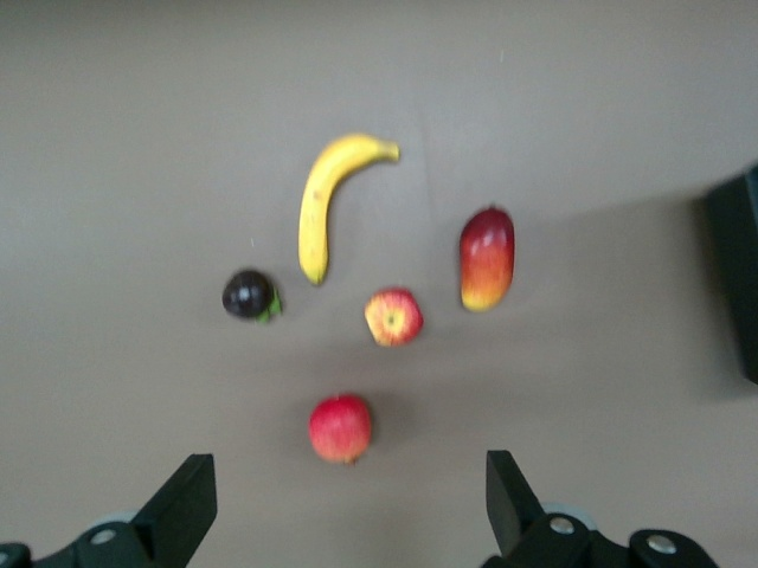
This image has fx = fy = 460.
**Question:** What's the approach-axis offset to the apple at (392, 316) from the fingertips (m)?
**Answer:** Something like 0.355 m.

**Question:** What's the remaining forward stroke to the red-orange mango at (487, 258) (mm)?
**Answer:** 355 mm.

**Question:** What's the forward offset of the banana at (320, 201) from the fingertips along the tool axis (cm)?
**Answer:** About 37.8 cm along the axis.

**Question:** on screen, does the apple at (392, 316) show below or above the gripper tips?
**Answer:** In the shot, the apple at (392, 316) is above the gripper tips.

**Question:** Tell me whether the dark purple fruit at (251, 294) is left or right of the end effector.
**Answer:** Easy: left.

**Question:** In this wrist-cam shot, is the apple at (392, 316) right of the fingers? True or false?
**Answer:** true

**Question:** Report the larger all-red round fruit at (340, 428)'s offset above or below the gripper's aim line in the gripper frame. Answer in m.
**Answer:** The up/down move of the end effector in its own frame that lines it up with the larger all-red round fruit at (340, 428) is 0.134 m down.

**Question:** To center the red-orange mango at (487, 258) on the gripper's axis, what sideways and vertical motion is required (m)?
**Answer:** The sideways and vertical offset from the gripper's axis to the red-orange mango at (487, 258) is 0.126 m right and 0.065 m up.

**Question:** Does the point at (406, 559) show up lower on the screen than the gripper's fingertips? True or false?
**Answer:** True.

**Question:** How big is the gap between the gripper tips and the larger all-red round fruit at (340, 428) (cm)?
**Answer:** Around 38.8 cm to the larger all-red round fruit at (340, 428).

